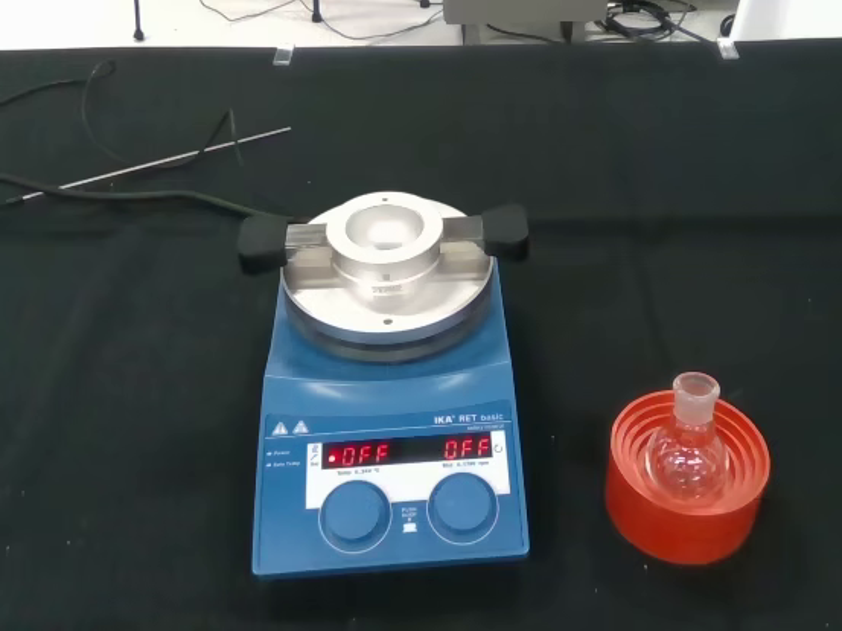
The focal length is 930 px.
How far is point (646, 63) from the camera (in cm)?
103.8
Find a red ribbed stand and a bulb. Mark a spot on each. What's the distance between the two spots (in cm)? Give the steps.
Red ribbed stand: pixel (672, 531), depth ≈ 54.1 cm
Bulb: pixel (685, 448), depth ≈ 55.7 cm
Gap across the image ≈ 4.6 cm
Depth gap = 55.7 − 54.1 = 1.6 cm
Total distance = √(gap across the image² + depth gap²) = √(4.6² + 1.6²) = 4.9 cm
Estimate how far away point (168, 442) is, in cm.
62.4
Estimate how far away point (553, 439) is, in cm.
62.9
